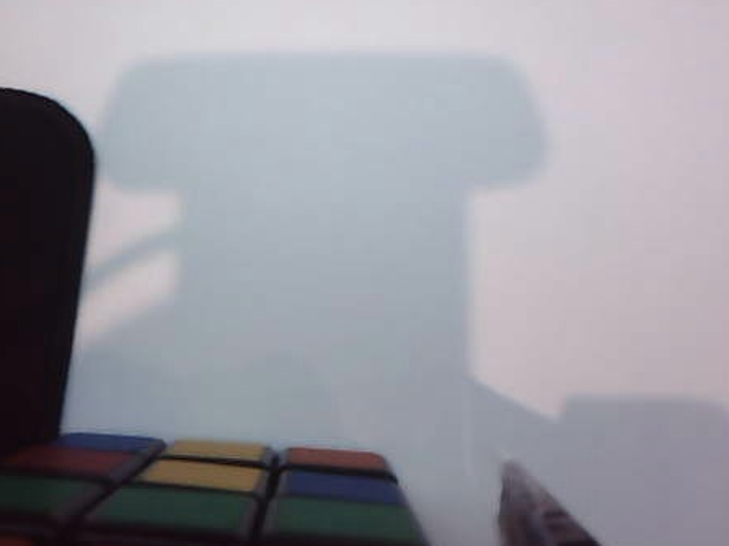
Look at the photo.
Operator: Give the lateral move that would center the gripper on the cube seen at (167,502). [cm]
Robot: left: 0.5 centimetres
